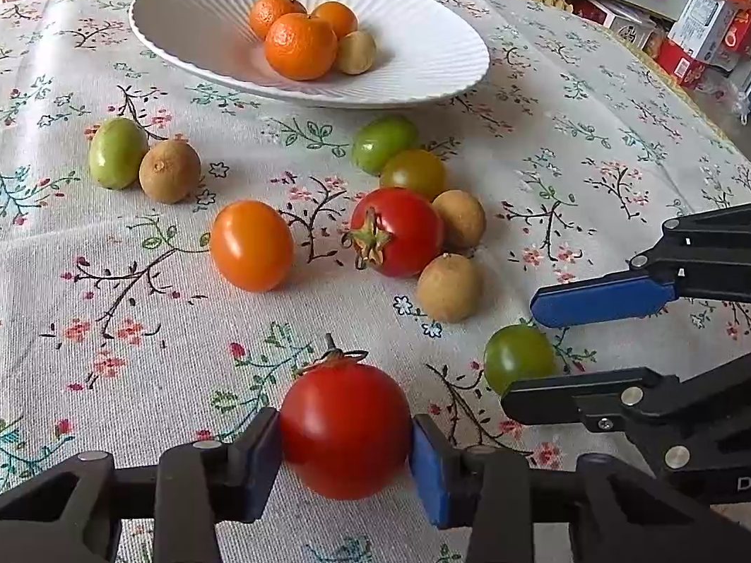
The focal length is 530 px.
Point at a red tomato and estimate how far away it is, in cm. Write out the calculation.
Position in the image: (396, 230)
Opposite edges: (350, 220), (441, 243)
Size in the image = √((441 − 350)² + (243 − 220)²) = 94 px
Actual size ≈ 3.6 cm
Distance from the camera = focal length × actual size ÷ size in the image = 530 × 3.6 ÷ 94 = 20.3 cm
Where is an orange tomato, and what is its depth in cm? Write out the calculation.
Position in the image: (251, 243)
Opposite edges: (251, 200), (251, 291)
Size in the image = 291 − 200 = 91 px
Actual size ≈ 3.3 cm
Distance from the camera = focal length × actual size ÷ size in the image = 530 × 3.3 ÷ 91 = 19.2 cm
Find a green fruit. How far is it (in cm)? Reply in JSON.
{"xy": [118, 147], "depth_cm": 20.1}
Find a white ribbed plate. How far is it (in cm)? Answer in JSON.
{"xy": [188, 16], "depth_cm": 27.1}
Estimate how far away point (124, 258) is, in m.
0.192
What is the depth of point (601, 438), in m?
0.179
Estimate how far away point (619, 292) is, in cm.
17.3
